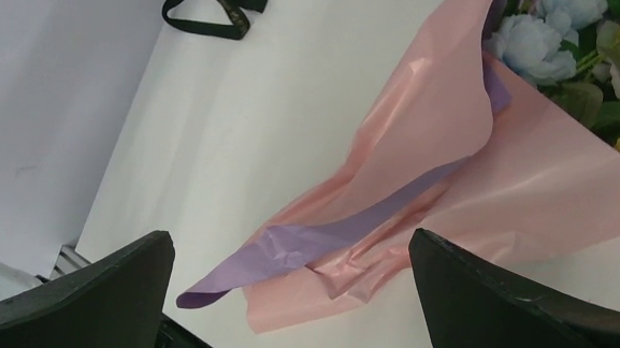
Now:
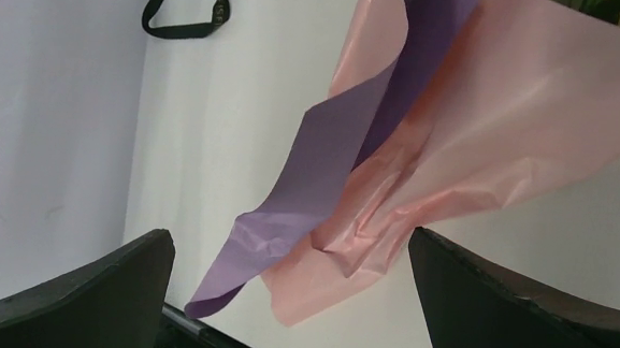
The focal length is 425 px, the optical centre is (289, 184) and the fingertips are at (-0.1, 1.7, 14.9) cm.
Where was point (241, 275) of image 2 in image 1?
[248, 277]
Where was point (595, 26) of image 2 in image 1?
[600, 146]
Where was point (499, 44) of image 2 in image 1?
[520, 137]
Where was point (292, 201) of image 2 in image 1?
[333, 223]
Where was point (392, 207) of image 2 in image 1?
[388, 246]
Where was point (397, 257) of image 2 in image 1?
[381, 289]
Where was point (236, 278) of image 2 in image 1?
[242, 279]
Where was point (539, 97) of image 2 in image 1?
[542, 187]
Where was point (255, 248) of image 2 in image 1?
[274, 256]
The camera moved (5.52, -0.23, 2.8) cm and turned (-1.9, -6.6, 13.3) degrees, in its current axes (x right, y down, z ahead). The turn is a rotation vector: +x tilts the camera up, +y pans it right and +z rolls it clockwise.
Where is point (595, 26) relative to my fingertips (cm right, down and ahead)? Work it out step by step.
Match in image 1: (600, 146)
Lens distortion: small
With the camera's turn undone = (600, 146) rotated by (1.9, 6.6, -13.3) degrees = (663, 43)
Disparity in x = 663 - 595 = 68 px
Pixels from centre = 663 - 289 = 374 px
Depth = (focal length * move right - pixels from centre * move ahead) / disparity = (425 * 5.52 - 374 * 2.8) / 68 = (2346 - 1047.2) / 68 = 1298.8 / 68 = 19.1 cm
Right of the camera: about 14.0 cm
Down from the camera: about -7.2 cm
From the fingertips = (right, down, depth) - fingertips = (14.0, -7.2, 19.1) - (-0.1, 1.7, 14.9) = (14.1, -8.9, 4.2) cm
Between the fingers? no
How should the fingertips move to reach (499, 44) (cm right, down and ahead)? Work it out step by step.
Match in image 1: (520, 137)
Lens distortion: small
With the camera's turn undone = (520, 137) rotated by (1.9, 6.6, -13.3) degrees = (569, 57)
Disparity in x = 569 - 499 = 70 px
Pixels from centre = 569 - 289 = 280 px
Depth = (focal length * move right - pixels from centre * move ahead) / disparity = (425 * 5.52 - 280 * 2.8) / 70 = (2346 - 784) / 70 = 1562 / 70 = 22.3 cm
Right of the camera: about 11.2 cm
Down from the camera: about -7.5 cm
From the fingertips = (right, down, depth) - fingertips = (11.2, -7.5, 22.3) - (-0.1, 1.7, 14.9) = (11.3, -9.2, 7.4) cm
Between the fingers? no
